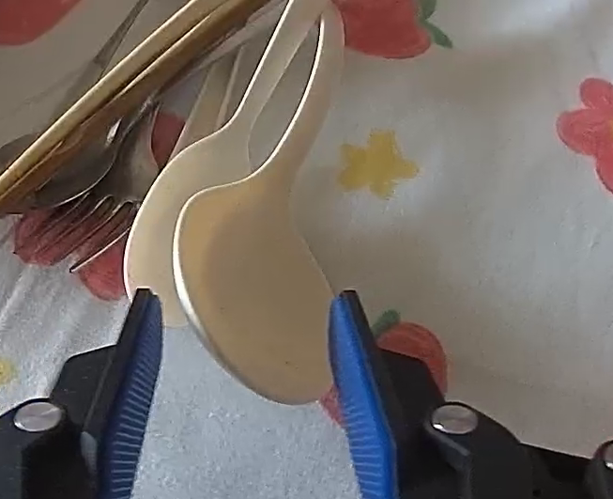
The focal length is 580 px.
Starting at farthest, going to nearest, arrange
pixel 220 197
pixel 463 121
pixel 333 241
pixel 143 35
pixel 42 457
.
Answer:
pixel 143 35
pixel 463 121
pixel 333 241
pixel 220 197
pixel 42 457

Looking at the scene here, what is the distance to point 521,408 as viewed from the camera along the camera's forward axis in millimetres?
145

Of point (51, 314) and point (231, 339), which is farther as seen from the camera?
point (51, 314)

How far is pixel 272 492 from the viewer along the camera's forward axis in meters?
0.135

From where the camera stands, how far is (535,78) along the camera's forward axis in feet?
0.667

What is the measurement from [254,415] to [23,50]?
17.6 cm

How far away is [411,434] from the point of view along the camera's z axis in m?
0.080

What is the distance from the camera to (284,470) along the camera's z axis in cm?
13.8

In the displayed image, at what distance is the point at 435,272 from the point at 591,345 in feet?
0.173

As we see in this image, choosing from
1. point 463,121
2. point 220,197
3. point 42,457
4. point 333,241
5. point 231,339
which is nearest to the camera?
point 42,457

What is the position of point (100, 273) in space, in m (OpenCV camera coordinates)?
(-0.060, 0.008, 0.163)

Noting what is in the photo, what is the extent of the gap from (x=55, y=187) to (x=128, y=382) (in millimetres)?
100

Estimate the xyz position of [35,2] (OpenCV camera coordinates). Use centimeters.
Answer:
(-12.4, -11.1, 22.6)

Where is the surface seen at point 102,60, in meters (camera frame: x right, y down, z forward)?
(-0.079, -0.072, 0.206)

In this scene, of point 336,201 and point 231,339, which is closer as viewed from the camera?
point 231,339

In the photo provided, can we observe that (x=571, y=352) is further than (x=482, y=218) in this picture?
No

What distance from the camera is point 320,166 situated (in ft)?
0.597

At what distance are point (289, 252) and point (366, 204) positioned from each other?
1.65 inches

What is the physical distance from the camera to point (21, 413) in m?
0.074

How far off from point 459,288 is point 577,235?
0.045 meters

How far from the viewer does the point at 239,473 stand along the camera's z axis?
0.137 m

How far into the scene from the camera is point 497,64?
206 millimetres

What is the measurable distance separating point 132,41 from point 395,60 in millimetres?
103
